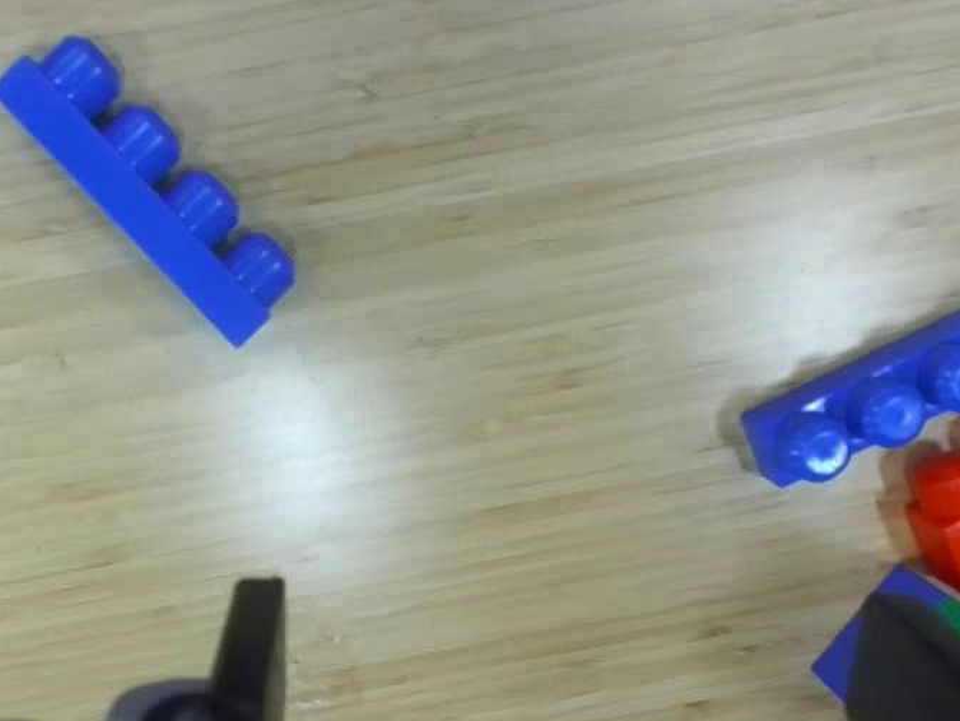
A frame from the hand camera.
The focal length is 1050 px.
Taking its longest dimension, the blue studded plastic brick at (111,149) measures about 12 cm.
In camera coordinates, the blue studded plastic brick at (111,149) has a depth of 38 cm.
